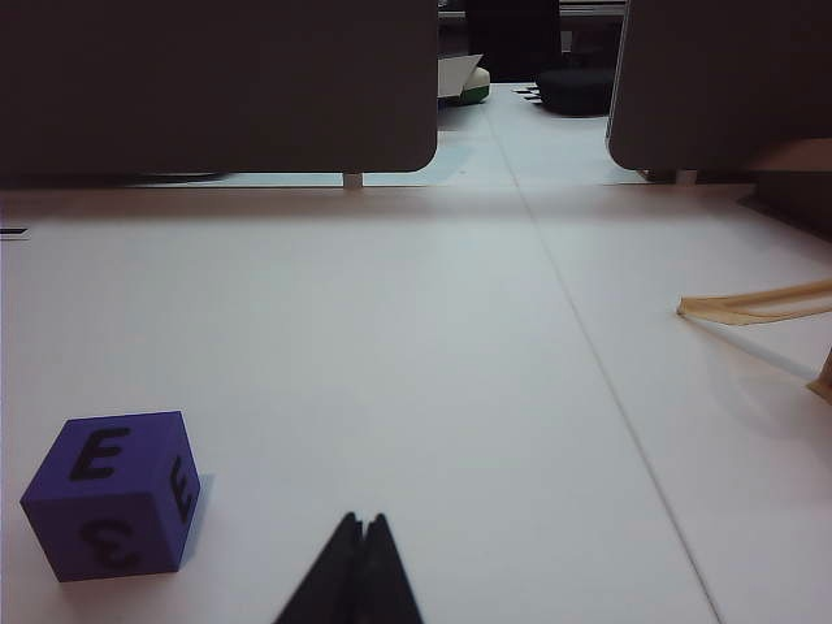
### Quick check: fingertips to the purple block at column 108, row 501, along the approach axis, how far?
3.9 inches

### Sideways adjustment for the purple block at column 108, row 501?
4.7 inches to the left

